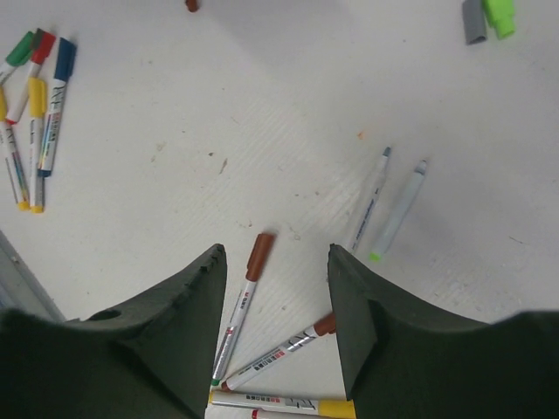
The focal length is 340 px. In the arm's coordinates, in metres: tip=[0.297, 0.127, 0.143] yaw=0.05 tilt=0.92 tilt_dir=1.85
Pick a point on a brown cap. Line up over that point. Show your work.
Brown cap: at (265, 240)
Spot straight below the gripper: (324, 235)
Error right in the picture ≈ -0.047 m
Error up in the picture ≈ -0.005 m
Picture right, in the arm's axes = (cos(yaw), sin(yaw)) = (cos(0.05), sin(0.05)) = (0.999, 0.050)
Picture up, in the arm's axes = (-sin(yaw), cos(yaw)) = (-0.050, 0.999)
Move = error right · picture right + error up · picture up = -0.047 · (0.999, 0.050) + (-0.005) · (-0.050, 0.999) = (-0.047, -0.007) m
Target = tip + move = (0.297, 0.127) + (-0.047, -0.007) = (0.250, 0.120) m
Length of the move = √((-0.047)² + (-0.007)²) = 0.048 m
Lined up already (within 0.02 m)? 0.048 ≥ 0.02, so no
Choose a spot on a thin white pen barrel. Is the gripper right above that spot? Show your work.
Thin white pen barrel: at (245, 297)
Spot straight below the gripper: (324, 235)
Error right in the picture ≈ -0.066 m
Error up in the picture ≈ -0.054 m
Picture right, in the arm's axes = (cos(yaw), sin(yaw)) = (cos(0.05), sin(0.05)) = (0.999, 0.050)
Picture up, in the arm's axes = (-sin(yaw), cos(yaw)) = (-0.050, 0.999)
Move = error right · picture right + error up · picture up = -0.066 · (0.999, 0.050) + (-0.054) · (-0.050, 0.999) = (-0.063, -0.057) m
Target = tip + move = (0.297, 0.127) + (-0.063, -0.057) = (0.234, 0.070) m
Length of the move = √((-0.063)² + (-0.057)²) = 0.085 m
Lined up (within 0.02 m)? 0.085 ≥ 0.02, so no
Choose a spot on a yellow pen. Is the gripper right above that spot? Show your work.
Yellow pen: at (37, 87)
Spot straight below the gripper: (324, 235)
Error right in the picture ≈ -0.297 m
Error up in the picture ≈ 0.147 m
Picture right, in the arm's axes = (cos(yaw), sin(yaw)) = (cos(0.05), sin(0.05)) = (0.999, 0.050)
Picture up, in the arm's axes = (-sin(yaw), cos(yaw)) = (-0.050, 0.999)
Move = error right · picture right + error up · picture up = -0.297 · (0.999, 0.050) + 0.147 · (-0.050, 0.999) = (-0.304, 0.132) m
Target = tip + move = (0.297, 0.127) + (-0.304, 0.132) = (-0.007, 0.259) m
Length of the move = √((-0.304)² + 0.132²) = 0.331 m
Lined up (within 0.02 m)? 0.331 ≥ 0.02, so no
